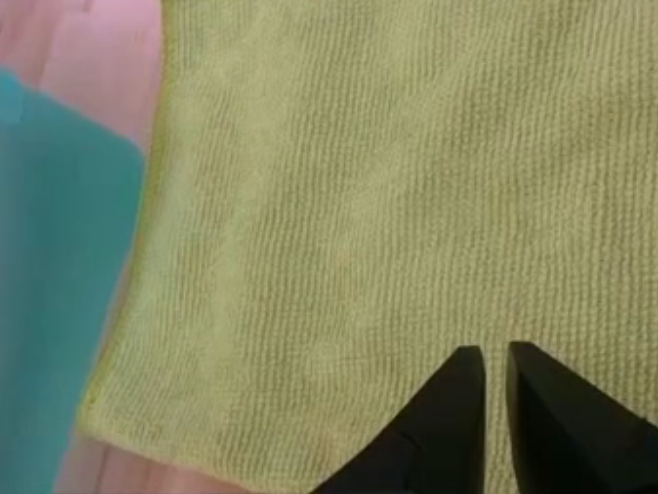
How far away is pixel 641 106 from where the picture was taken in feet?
0.417

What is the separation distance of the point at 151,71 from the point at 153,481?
138 mm

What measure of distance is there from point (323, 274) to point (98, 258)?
8.6cm

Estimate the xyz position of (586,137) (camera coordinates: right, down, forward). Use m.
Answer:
(0.057, -0.024, 0.133)

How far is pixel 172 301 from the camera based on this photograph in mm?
206

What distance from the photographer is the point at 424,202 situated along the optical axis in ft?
0.515

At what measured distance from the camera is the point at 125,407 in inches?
8.25

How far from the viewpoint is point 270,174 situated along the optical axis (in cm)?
19.1

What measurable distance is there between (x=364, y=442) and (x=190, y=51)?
0.144 m

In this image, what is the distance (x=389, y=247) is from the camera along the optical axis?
16.1cm

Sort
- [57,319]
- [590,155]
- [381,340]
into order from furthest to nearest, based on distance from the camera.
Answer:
[57,319], [381,340], [590,155]

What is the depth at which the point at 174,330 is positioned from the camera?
20.3 cm

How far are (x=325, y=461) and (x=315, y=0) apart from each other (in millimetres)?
133

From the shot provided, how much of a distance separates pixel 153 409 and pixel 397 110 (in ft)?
0.381

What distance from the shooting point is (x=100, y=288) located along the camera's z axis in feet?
0.730

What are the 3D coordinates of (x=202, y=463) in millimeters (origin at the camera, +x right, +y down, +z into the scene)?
(-35, 62, 185)

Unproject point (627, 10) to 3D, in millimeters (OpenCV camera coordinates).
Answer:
(67, -53, 133)

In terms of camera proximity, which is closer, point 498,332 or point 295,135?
point 498,332

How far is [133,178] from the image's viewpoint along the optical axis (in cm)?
22.4

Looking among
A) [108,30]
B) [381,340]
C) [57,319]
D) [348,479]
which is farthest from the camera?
[108,30]

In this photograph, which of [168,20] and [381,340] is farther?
[168,20]

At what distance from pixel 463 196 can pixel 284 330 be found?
62 millimetres

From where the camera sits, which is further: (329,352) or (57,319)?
(57,319)
